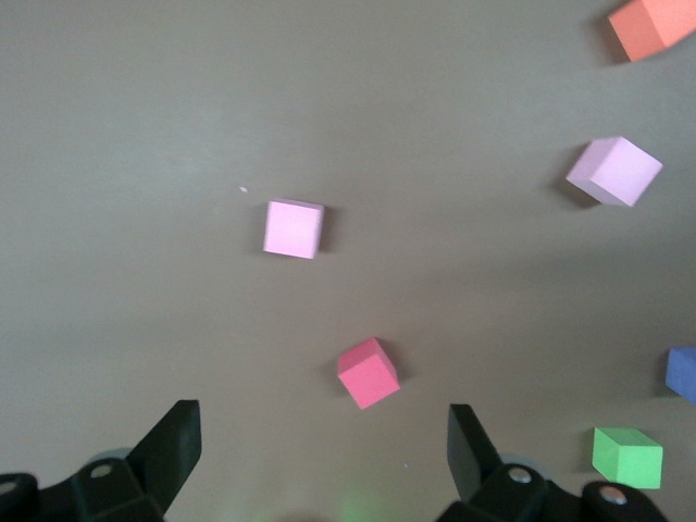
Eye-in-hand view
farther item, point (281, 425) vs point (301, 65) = point (281, 425)
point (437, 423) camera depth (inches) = 25.1
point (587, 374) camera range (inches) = 24.3
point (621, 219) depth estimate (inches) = 22.4
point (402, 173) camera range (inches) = 22.0
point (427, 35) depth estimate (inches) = 20.5
